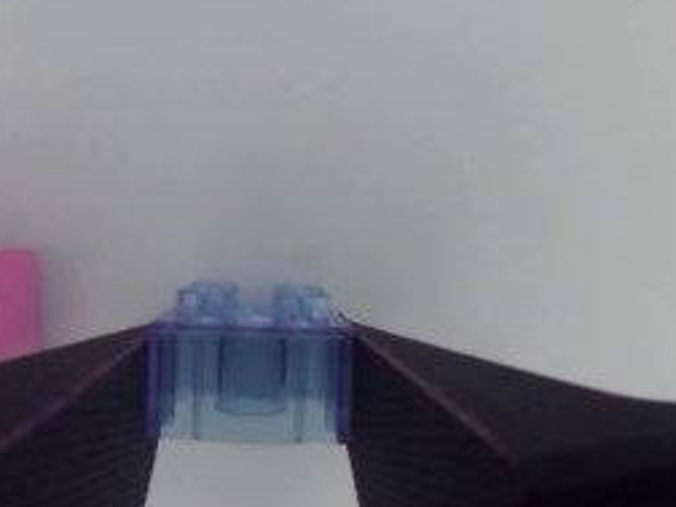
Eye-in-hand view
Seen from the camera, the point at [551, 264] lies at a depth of 126 mm.
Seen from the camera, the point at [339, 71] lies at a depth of 121 mm.
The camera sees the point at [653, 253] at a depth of 128 mm.
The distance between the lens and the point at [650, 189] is 127 mm.
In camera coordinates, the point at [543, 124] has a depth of 125 mm.
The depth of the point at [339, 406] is 93 mm.
